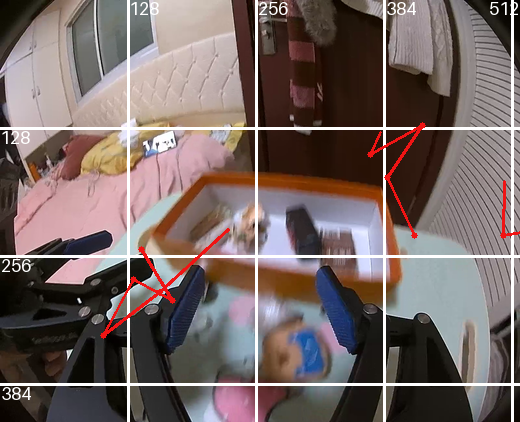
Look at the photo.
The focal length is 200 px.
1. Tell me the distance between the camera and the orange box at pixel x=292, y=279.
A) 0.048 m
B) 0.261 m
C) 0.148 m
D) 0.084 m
C
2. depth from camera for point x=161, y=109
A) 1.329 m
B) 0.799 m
B
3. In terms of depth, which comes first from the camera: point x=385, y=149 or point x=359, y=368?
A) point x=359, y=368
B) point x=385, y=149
A
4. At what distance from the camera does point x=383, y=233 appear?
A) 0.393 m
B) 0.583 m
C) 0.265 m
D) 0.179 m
D
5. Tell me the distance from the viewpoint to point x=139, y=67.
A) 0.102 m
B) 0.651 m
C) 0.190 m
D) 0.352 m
B
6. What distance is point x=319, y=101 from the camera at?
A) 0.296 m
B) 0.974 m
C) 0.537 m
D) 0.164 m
C
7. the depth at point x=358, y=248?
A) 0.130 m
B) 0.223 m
B
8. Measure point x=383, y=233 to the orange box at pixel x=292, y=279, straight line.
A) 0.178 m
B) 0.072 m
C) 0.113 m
C
